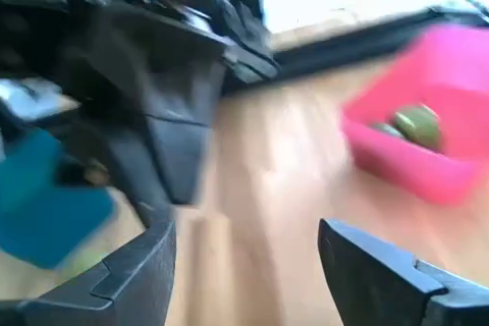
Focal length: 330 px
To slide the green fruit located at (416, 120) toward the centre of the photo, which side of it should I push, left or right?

right

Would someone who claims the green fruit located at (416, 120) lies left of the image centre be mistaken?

yes

